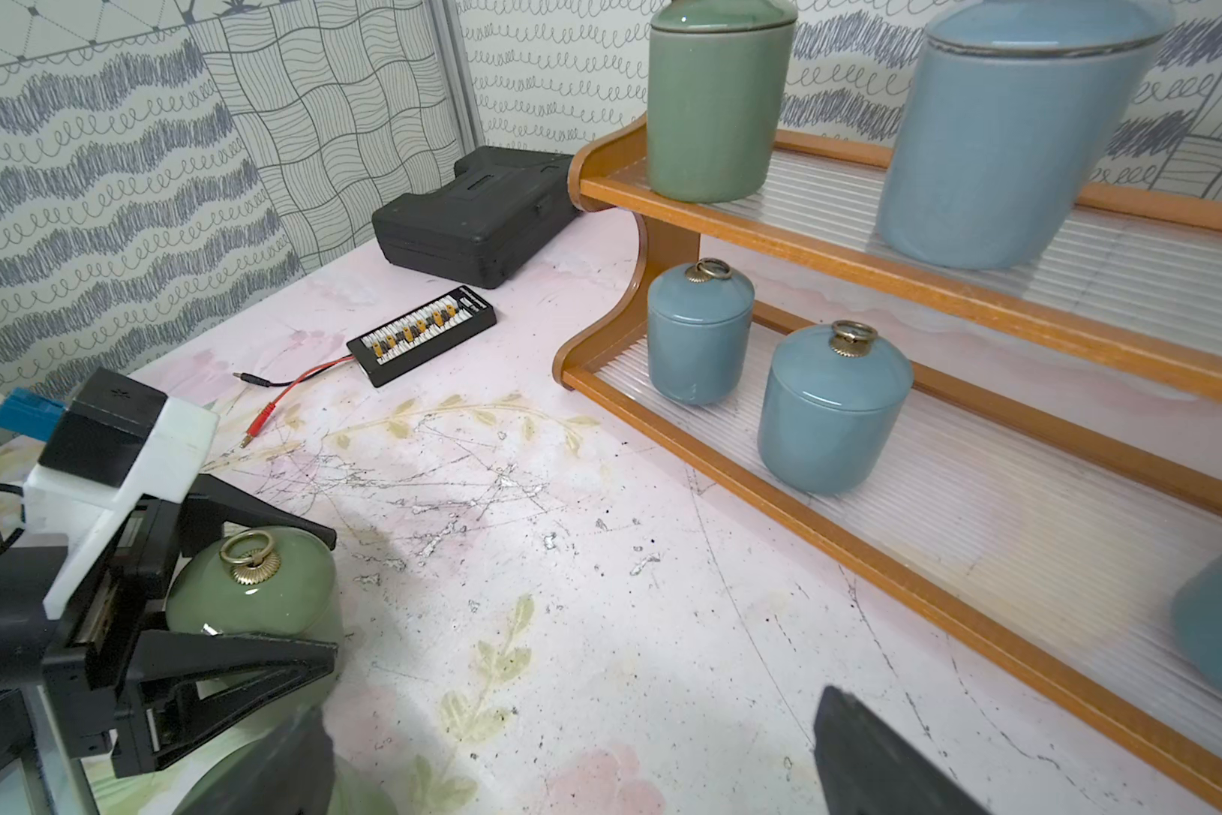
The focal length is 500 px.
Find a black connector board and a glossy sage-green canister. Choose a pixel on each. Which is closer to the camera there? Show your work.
Black connector board: at (418, 335), depth ≈ 51.1 cm
Glossy sage-green canister: at (719, 42), depth ≈ 25.8 cm
Comparison: 25.8 < 51.1
Answer: glossy sage-green canister
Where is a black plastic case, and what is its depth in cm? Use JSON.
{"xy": [463, 233], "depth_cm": 55.2}
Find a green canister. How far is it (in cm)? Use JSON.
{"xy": [258, 586], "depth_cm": 24.9}
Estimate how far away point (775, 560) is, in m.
0.322
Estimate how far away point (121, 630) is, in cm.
22.4
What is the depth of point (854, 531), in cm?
31.6
